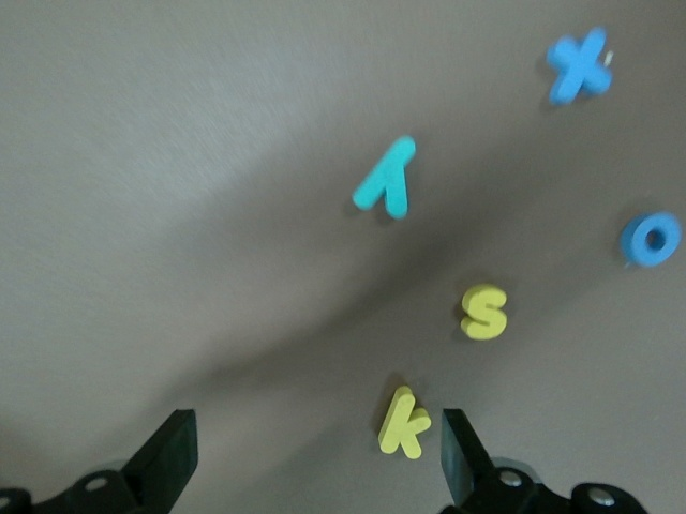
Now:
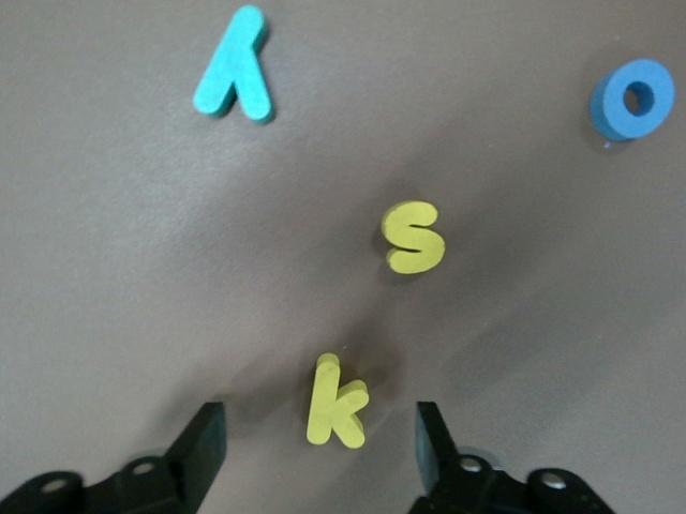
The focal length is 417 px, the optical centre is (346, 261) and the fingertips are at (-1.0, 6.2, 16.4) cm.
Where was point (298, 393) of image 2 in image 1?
[376, 412]
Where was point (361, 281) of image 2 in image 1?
[440, 338]
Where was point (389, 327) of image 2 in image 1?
[453, 373]
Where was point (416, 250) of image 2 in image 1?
[485, 323]
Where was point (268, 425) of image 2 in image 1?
[347, 434]
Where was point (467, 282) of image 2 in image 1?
[515, 349]
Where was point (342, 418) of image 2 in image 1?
[409, 436]
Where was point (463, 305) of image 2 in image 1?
[509, 365]
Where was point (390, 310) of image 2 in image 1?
[458, 362]
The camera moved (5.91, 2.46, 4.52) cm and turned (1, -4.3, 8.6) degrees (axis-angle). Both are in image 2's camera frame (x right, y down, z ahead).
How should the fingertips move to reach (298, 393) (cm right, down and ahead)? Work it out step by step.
Same point in image 1: (376, 412)
Lens distortion: small
With the camera's turn undone = (376, 412) rotated by (-1, 4.3, -8.6) degrees = (431, 413)
Parallax in x = 431 − 298 = 133 px
Pixels from centre = 431 − 346 = 85 px
Depth = (focal length × move right − pixels from centre × move ahead) / parallax = (417 × 5.91 − 85 × 4.52) / 133 = (2464.47 − 384.2) / 133 = 2080.27 / 133 = 15.6 cm
Right of the camera = (x − centre x) × depth / focal length = (298 − 346) × 15.6 / 417 = -1.8 cm
Down from the camera = (y − centre y) × depth / focal length = (393 − 261) × 15.6 / 417 = 4.9 cm
Offset = (right, down, depth) − fingertips = (-1.8, 4.9, 15.6) − (-1.0, 6.2, 16.4) = (-0.8, -1.3, -0.8) cm
Between the fingers? maybe
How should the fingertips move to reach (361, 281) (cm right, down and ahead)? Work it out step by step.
Same point in image 1: (440, 338)
Lens distortion: small
With the camera's turn undone = (440, 338) rotated by (-1, 4.3, -8.6) degrees = (485, 330)
Parallax in x = 485 − 361 = 124 px
Pixels from centre = 485 − 346 = 139 px
Depth = (focal length × move right − pixels from centre × move ahead) / parallax = (417 × 5.91 − 139 × 4.52) / 124 = (2464.47 − 628.28) / 124 = 1836.19 / 124 = 14.8 cm
Right of the camera = (x − centre x) × depth / focal length = (361 − 346) × 14.8 / 417 = 0.5 cm
Down from the camera = (y − centre y) × depth / focal length = (281 − 261) × 14.8 / 417 = 0.7 cm
Offset = (right, down, depth) − fingertips = (0.5, 0.7, 14.8) − (-1.0, 6.2, 16.4) = (1.5, -5.5, -1.6) cm
Between the fingers? no
